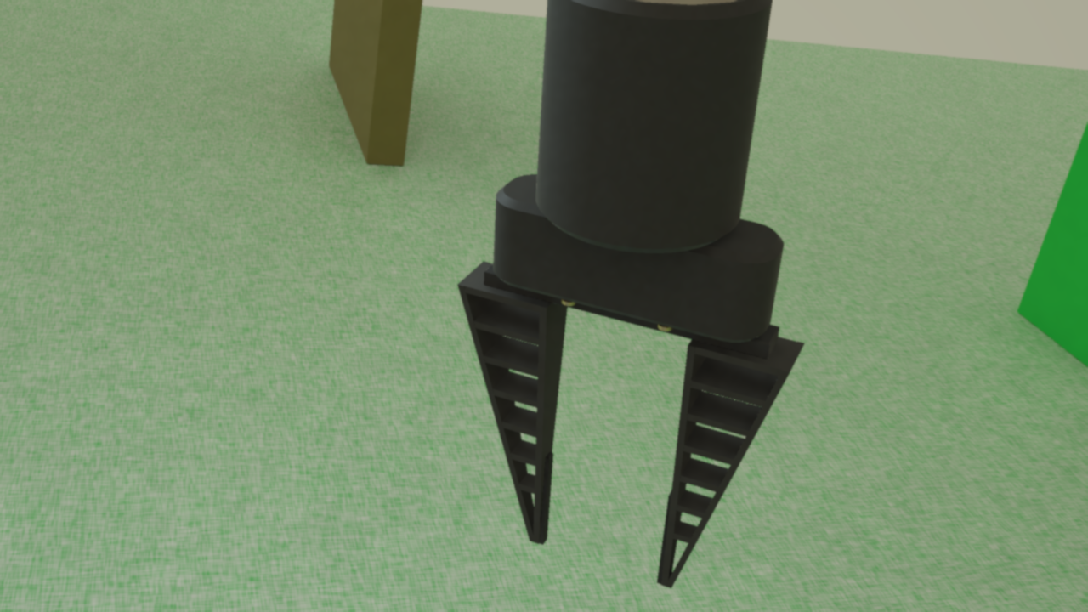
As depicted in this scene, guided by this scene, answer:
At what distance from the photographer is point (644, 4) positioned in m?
0.327

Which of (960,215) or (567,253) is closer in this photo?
(567,253)

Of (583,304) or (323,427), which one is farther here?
(323,427)

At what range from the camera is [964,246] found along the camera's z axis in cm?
319.8

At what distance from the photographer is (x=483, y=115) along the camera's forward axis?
355.6cm

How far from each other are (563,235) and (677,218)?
0.046m

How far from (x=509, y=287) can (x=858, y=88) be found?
4.425m

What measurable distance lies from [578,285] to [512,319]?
4.2 centimetres

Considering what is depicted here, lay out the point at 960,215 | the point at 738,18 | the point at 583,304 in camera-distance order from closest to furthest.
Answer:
the point at 738,18 → the point at 583,304 → the point at 960,215

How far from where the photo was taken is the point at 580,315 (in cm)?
246.2

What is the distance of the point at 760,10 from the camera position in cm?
33.8

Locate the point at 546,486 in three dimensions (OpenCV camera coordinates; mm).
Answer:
(1, 68, 453)

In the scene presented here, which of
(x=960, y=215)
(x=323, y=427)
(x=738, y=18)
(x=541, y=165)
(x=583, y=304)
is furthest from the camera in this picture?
(x=960, y=215)

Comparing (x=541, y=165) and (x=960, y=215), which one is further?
(x=960, y=215)

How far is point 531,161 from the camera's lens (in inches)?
128.14

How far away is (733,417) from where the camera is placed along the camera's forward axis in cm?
40.5

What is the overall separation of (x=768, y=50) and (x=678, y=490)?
4730 millimetres

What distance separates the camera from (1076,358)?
2.660m

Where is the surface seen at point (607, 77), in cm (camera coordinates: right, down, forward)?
(1.8, -6.4, 33.8)

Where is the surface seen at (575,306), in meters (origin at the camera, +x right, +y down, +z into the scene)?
(0.010, 0.000, 0.407)

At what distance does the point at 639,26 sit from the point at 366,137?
2.772 metres

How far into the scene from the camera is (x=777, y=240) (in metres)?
0.376

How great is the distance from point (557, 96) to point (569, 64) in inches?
0.49
